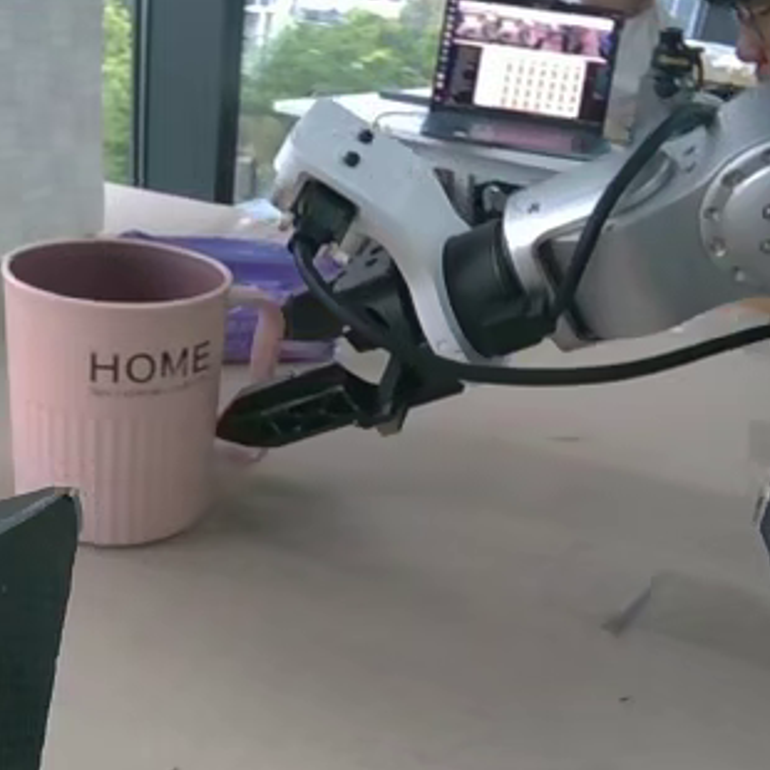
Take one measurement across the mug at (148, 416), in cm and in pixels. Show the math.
Physical span ≈ 10.7 cm
Edges: (140, 242), (155, 539)
Span in pixels = √((155 - 140)² + (539 - 242)²) = 297 px
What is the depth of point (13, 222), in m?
0.60
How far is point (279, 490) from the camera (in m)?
0.39
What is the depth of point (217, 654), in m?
0.30
